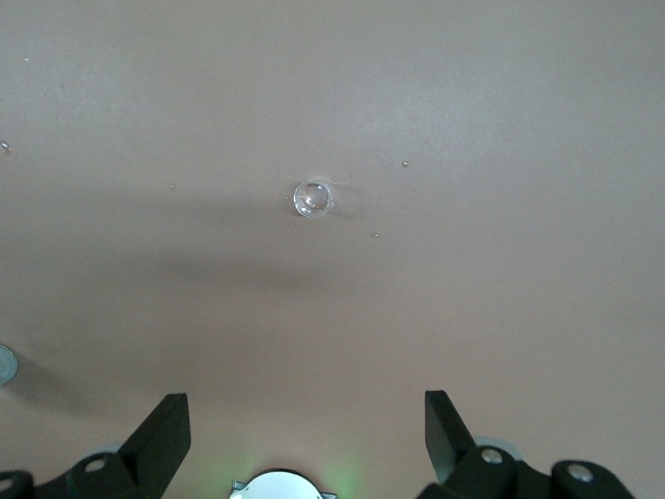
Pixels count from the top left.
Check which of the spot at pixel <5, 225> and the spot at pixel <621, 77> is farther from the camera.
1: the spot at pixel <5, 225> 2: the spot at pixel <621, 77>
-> 1: the spot at pixel <5, 225>
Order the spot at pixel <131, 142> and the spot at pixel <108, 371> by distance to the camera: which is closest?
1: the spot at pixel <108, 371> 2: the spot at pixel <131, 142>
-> 2: the spot at pixel <131, 142>
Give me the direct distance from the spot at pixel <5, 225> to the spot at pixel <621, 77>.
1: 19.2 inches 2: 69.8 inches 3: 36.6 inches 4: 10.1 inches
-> 3: 36.6 inches
